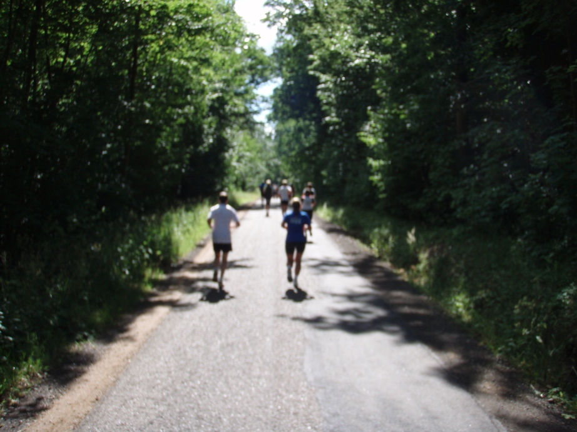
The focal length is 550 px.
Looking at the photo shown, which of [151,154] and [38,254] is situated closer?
[38,254]

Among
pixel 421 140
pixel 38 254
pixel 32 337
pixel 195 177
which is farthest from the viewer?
pixel 195 177

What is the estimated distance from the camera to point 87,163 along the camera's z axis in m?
12.0

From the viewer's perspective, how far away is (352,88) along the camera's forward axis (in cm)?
2655

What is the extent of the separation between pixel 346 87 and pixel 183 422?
23.2 meters

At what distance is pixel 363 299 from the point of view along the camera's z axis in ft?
33.1

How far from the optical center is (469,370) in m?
6.40

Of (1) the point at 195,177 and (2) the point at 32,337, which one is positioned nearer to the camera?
(2) the point at 32,337

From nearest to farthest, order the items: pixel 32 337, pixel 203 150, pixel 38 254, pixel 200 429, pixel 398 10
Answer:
pixel 200 429 < pixel 32 337 < pixel 38 254 < pixel 398 10 < pixel 203 150

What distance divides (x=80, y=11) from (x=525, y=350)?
9.04 metres

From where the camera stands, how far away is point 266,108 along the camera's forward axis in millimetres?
45219

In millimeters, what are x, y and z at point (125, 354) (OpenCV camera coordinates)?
(-2064, 1759, 6910)

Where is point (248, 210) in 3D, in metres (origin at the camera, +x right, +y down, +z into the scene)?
(-2.80, -0.39, 37.81)

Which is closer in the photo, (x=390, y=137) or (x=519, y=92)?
(x=519, y=92)

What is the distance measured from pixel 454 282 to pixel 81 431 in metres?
7.44

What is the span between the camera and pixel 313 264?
14.2 metres

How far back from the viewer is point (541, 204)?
29.5 feet

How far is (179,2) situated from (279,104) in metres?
33.6

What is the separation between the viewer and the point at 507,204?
409 inches

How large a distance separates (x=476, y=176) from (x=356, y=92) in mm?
15797

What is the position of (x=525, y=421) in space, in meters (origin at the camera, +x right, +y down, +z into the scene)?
(2.19, 1.89, 5.04)

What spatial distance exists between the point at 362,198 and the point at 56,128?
17481mm

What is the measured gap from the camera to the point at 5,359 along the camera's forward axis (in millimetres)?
5879
